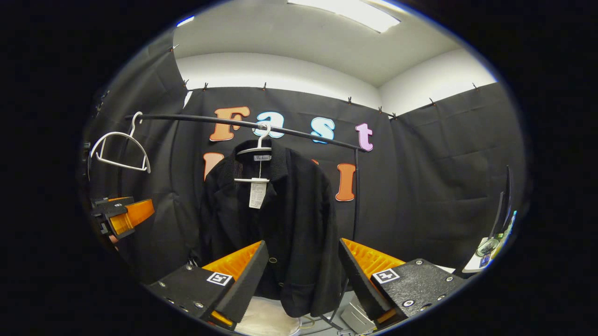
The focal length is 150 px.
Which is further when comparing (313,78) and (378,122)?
(313,78)

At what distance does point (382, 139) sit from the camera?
4.078 ft

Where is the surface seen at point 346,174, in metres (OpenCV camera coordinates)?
(0.350, 0.028, 1.085)

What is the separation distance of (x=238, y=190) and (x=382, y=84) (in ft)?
8.898

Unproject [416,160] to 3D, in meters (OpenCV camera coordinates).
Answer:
(1.070, -0.112, 1.069)

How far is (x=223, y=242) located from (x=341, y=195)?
86.9 centimetres

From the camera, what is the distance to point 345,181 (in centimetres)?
107.5

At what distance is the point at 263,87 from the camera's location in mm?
1065

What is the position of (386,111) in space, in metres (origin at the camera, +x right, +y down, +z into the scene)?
(0.992, -0.782, 1.371)

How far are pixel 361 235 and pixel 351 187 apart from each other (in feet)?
1.519

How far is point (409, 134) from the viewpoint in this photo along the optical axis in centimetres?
115.4

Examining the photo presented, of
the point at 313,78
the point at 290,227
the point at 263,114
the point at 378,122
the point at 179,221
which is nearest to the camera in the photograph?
the point at 290,227

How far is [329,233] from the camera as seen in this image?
321 millimetres

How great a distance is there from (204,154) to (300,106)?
846 millimetres

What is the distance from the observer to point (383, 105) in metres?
1.827

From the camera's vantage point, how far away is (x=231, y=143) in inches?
37.52

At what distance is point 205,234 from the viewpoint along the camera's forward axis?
37.9cm

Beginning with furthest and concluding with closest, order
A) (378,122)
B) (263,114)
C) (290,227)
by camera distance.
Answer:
(378,122) > (263,114) > (290,227)

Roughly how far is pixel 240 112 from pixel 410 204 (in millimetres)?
1671

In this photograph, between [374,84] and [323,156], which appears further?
[374,84]

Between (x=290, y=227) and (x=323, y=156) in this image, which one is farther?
(x=323, y=156)

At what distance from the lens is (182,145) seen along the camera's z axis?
83.0 cm

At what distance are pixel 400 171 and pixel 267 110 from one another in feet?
4.402
